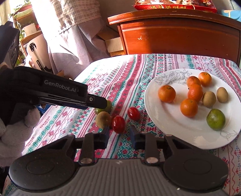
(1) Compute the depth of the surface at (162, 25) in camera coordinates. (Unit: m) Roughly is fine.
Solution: about 0.27 meters
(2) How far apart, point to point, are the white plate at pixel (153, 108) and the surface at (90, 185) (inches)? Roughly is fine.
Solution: about 6 inches
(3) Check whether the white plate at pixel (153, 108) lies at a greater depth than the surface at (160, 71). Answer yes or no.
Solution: no
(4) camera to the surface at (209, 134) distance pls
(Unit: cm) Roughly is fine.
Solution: about 11 centimeters
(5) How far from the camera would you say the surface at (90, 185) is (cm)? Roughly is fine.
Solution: about 4 centimeters
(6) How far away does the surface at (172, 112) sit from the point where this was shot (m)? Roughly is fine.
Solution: about 0.17 meters
